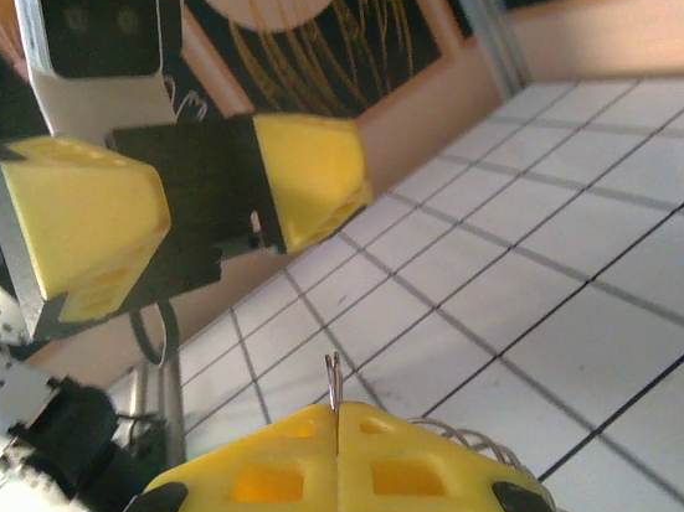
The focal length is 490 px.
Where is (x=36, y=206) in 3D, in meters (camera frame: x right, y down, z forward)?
(-0.072, -0.012, 0.112)

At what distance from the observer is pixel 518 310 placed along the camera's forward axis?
0.429m

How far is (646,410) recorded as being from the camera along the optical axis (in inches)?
12.03

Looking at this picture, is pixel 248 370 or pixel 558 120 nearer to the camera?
pixel 248 370

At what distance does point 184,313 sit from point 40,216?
2.230 feet

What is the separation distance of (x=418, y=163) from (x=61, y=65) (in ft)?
2.329

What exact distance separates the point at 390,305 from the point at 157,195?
0.438m

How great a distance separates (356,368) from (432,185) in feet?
1.075

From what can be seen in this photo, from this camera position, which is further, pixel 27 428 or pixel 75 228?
pixel 27 428

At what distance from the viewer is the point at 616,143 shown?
0.542m

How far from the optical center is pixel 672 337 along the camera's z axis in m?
0.333

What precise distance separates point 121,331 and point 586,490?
67.4cm

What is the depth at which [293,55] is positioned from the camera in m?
0.723

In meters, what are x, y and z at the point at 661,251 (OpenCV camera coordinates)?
(0.254, -0.004, 0.395)

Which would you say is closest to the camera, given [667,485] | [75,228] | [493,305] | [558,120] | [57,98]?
[75,228]

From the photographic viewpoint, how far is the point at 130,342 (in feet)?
2.511

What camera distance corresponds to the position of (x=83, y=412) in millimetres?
434

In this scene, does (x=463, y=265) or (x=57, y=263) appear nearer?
(x=57, y=263)

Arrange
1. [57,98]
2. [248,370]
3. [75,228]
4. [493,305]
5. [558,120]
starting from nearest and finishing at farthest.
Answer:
[75,228] → [57,98] → [493,305] → [248,370] → [558,120]

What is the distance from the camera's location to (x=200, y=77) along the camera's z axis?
2.256ft

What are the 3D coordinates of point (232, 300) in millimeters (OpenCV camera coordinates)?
(-171, 70, 766)

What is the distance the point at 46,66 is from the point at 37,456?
36.0 cm

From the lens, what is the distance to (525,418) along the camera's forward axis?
0.345 m
